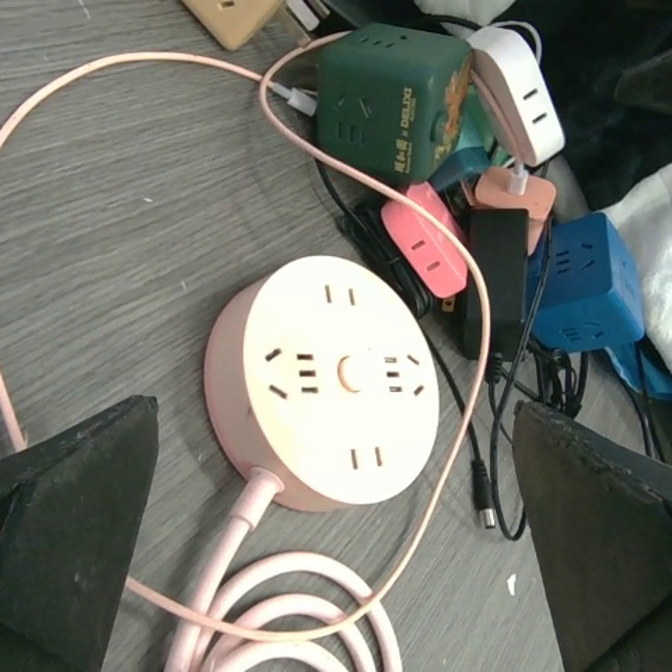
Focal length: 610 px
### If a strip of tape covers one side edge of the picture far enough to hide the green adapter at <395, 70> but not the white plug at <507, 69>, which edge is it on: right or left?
left

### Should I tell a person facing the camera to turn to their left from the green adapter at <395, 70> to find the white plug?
yes

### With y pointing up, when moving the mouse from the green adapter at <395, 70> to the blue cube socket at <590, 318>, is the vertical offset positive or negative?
negative

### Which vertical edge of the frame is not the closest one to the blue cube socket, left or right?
left

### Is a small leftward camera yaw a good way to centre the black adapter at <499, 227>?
no

